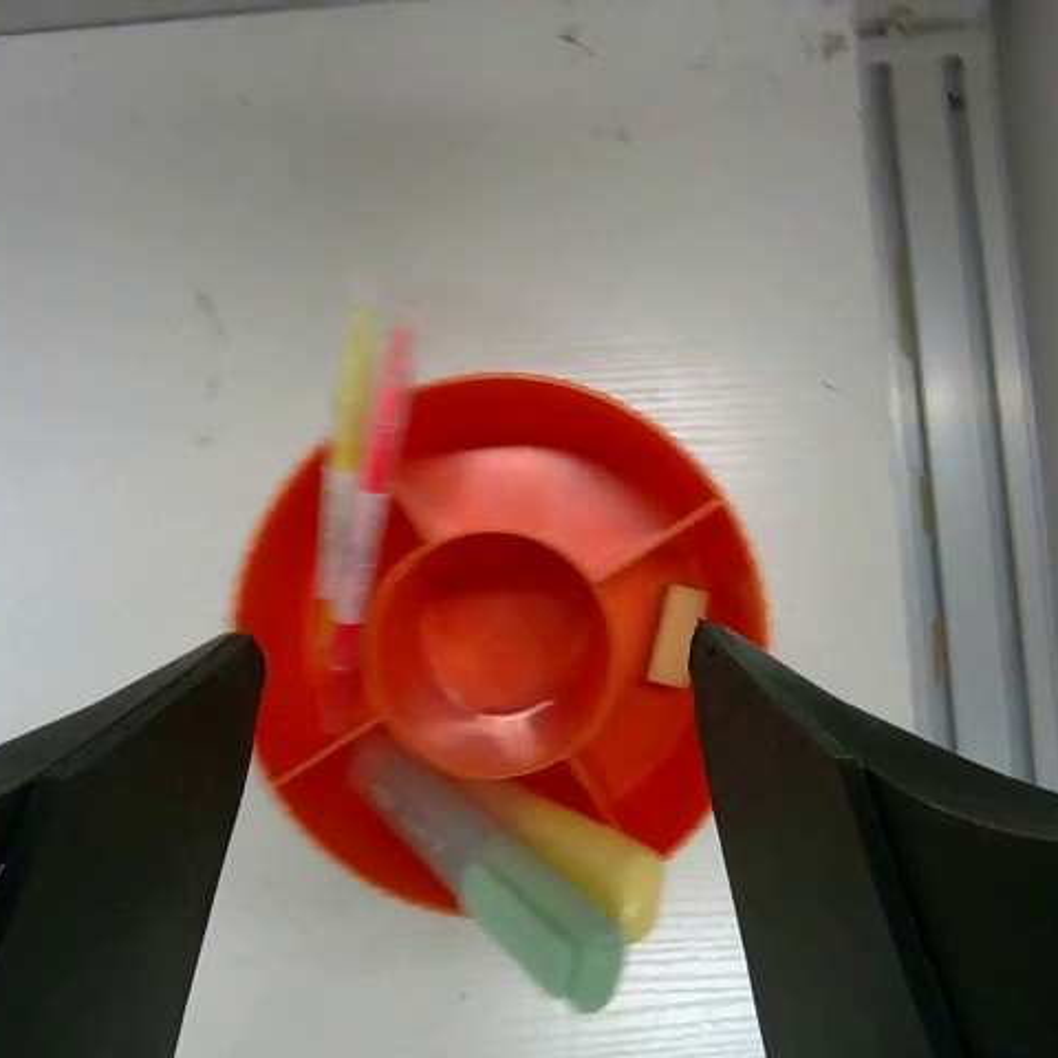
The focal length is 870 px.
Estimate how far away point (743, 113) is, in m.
0.338
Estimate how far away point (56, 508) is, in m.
0.341
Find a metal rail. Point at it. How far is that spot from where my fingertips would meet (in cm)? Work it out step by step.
Where the fingertips would meet: pixel (473, 648), depth ≈ 14.9 cm
Metal rail: pixel (953, 378), depth ≈ 34.3 cm
Ahead = object depth − fingertip depth = 34.3 − 14.9 = 19.4 cm
Right of the fingertips ≈ 18.3 cm
Down from the fingertips ≈ -8.2 cm
Straight-line distance = √(ahead² + right² + down²) = √(19.4² + 18.3² + (-8.2)²) = 27.9 cm
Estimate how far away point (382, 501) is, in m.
0.238
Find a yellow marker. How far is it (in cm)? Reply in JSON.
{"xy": [594, 854], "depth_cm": 22.0}
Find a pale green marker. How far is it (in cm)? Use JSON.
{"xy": [536, 909], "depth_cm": 21.2}
